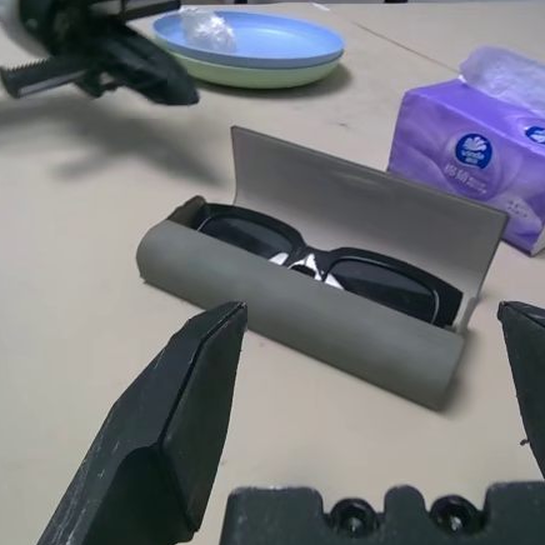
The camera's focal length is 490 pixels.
- Find the true width of the crumpled white tissue. Don't use digits.
- Thirty-two millimetres.
- Find the real distance, not the image one, between the pale green plate and the crumpled white tissue. Don't use digits.
- Sixty-seven millimetres.
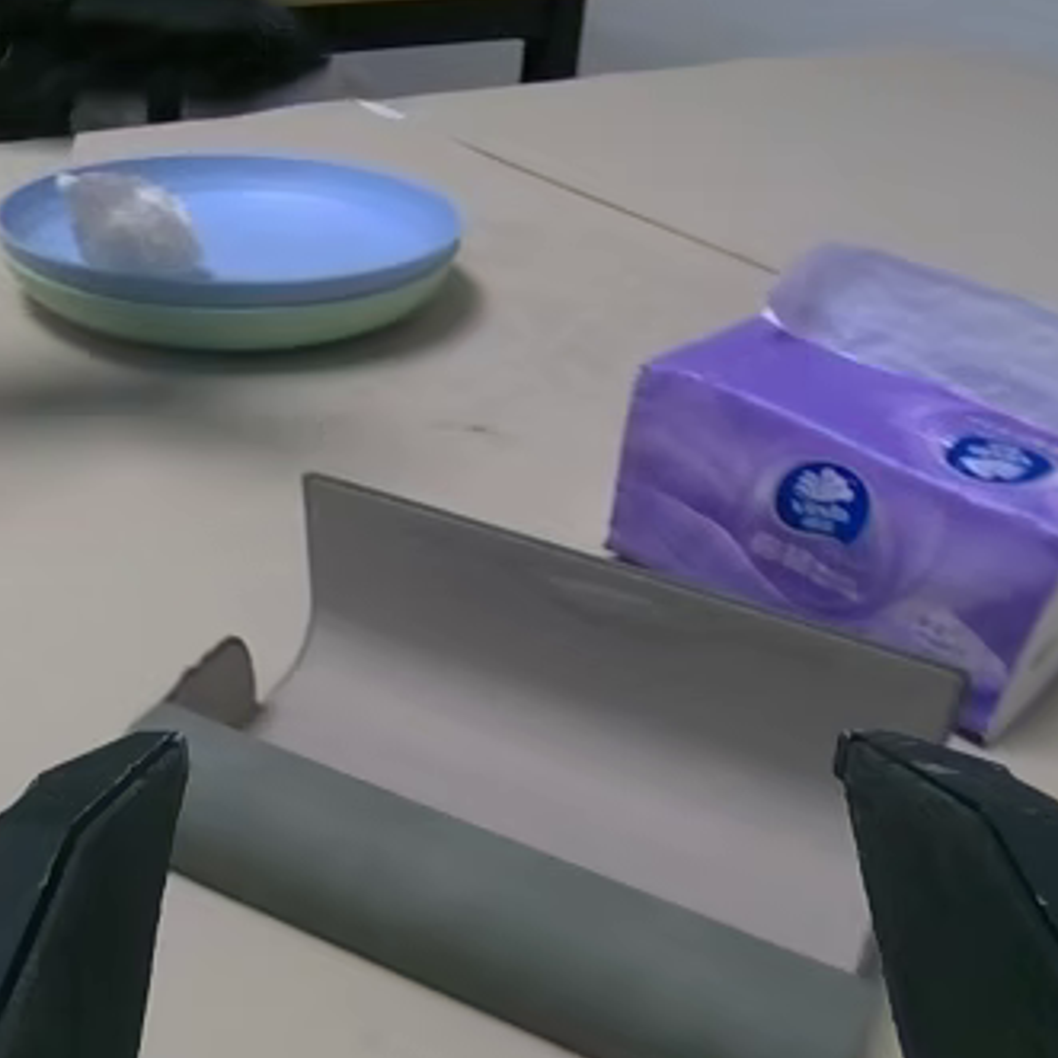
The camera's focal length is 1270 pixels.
- Find the true width of the little crumpled tissue. Don't use digits.
- Forty-five millimetres.
- Find the real distance, not the image one, between the little crumpled tissue and the plates. Don't use digits.
- Ninety-six millimetres.
